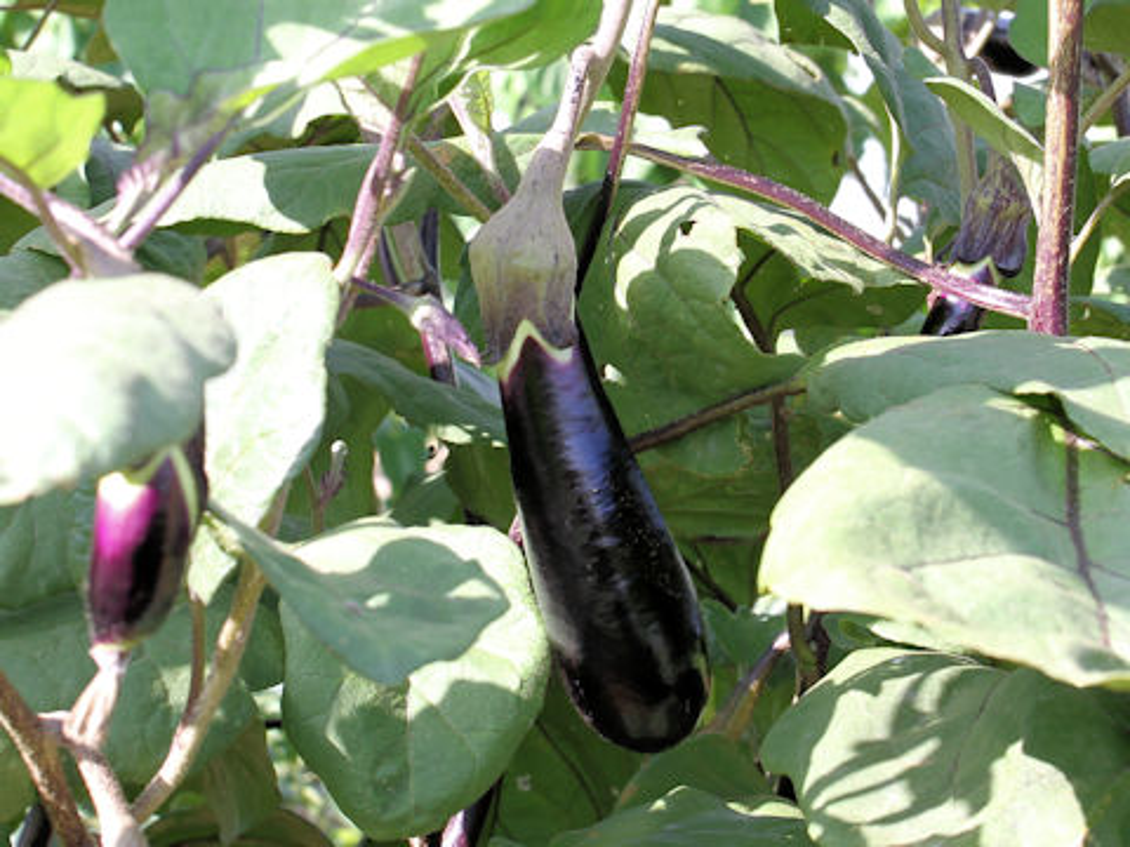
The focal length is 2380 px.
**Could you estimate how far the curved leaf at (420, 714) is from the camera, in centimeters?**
79.9 cm.

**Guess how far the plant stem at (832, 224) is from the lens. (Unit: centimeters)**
Depth: 91.4 cm.

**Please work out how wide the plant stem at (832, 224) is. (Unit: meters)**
Something like 0.006 m.

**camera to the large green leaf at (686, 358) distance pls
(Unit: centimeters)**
94.6 cm or so.

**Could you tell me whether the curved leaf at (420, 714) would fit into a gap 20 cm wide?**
Yes.

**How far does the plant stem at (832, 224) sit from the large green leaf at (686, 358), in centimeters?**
Looks like 8.1 cm.

